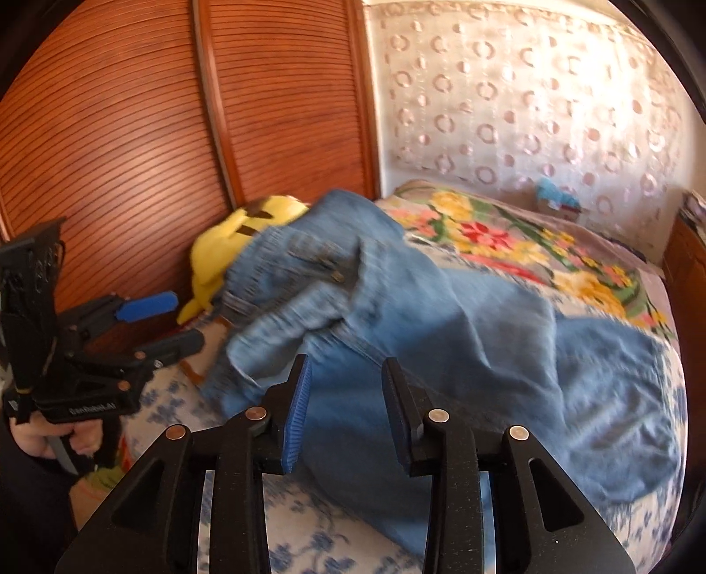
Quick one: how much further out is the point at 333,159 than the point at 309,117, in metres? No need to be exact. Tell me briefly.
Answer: Something like 0.18 m.
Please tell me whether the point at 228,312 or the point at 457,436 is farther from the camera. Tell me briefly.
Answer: The point at 228,312 is further.
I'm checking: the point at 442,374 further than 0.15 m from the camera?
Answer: yes
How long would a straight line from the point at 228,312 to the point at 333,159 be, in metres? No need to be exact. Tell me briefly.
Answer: Roughly 0.95 m.
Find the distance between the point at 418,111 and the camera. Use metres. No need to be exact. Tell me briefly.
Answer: Close to 1.65 m.
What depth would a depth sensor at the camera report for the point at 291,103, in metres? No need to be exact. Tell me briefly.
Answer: The camera is 0.76 m from the point at 291,103.
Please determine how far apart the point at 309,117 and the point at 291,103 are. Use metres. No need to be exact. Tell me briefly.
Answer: About 0.10 m.
